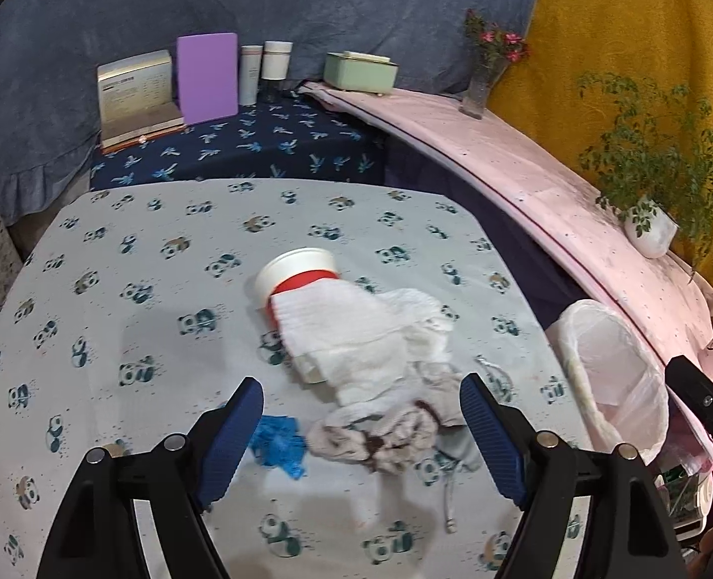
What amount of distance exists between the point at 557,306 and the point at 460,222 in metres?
0.332

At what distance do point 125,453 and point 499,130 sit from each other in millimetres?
1229

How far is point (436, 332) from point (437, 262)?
0.148 meters

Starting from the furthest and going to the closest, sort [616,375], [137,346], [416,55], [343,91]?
[416,55]
[343,91]
[616,375]
[137,346]

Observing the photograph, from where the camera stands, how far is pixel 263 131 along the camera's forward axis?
626 mm

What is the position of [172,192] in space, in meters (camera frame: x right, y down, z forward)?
(-0.259, -0.137, 0.365)

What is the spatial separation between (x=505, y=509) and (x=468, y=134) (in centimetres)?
83.2

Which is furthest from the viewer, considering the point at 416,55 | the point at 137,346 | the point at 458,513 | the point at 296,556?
the point at 416,55

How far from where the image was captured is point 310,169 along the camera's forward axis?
0.675m

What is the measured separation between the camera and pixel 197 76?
53.9 centimetres

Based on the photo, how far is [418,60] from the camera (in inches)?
35.37

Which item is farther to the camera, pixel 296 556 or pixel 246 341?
pixel 246 341

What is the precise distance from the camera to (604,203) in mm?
557

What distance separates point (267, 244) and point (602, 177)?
0.764 metres

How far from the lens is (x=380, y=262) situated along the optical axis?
1.100 feet

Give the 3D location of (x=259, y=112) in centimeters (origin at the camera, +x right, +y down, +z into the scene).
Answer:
(-26.6, -48.3, 71.3)

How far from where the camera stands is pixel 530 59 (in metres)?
0.758

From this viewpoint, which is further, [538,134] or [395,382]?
[538,134]

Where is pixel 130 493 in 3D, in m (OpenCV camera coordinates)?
(-0.063, 0.056, 0.053)

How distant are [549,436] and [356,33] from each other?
108.8 cm

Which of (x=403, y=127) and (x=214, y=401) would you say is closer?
(x=214, y=401)

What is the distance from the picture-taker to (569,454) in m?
0.060

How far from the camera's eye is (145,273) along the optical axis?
0.869 feet
